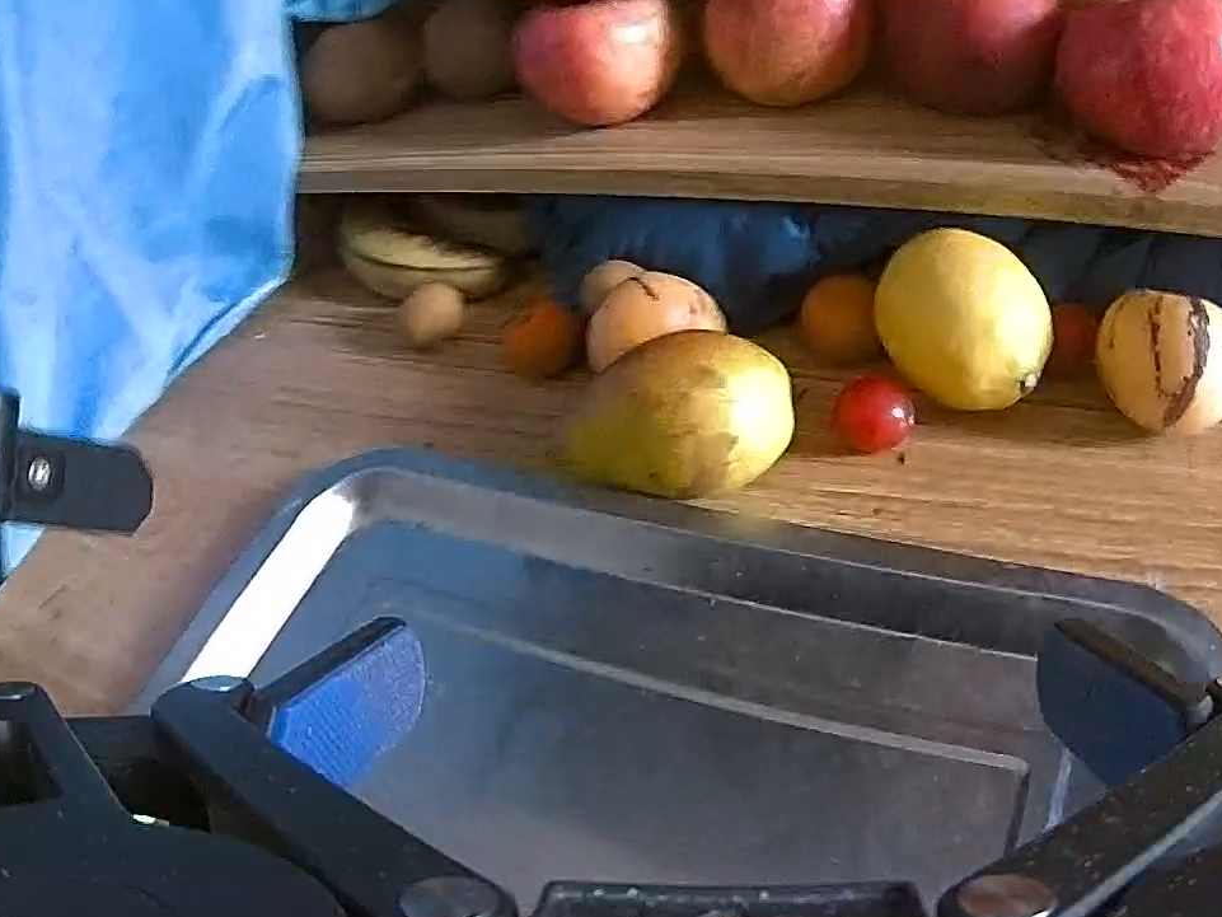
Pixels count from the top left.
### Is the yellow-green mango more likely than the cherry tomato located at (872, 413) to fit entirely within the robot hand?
No.

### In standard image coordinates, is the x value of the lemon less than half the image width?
No.

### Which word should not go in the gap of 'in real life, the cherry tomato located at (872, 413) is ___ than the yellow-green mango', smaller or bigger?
Bigger.

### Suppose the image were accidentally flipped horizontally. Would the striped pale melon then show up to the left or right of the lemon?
Left.

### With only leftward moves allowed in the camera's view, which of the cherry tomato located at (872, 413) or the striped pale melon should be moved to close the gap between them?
The striped pale melon.

